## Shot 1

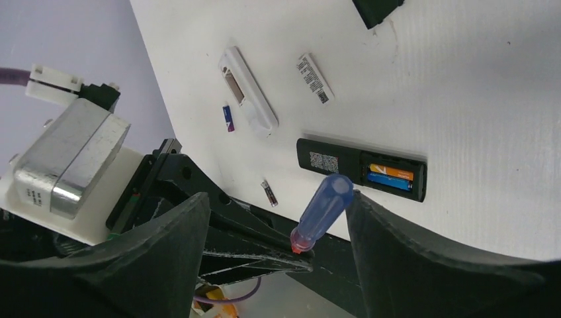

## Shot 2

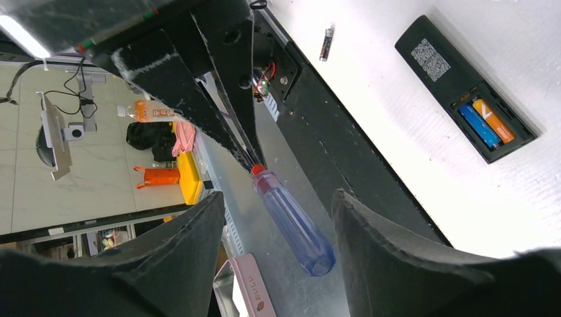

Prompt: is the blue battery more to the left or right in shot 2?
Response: right

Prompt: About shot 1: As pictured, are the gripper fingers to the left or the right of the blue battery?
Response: left

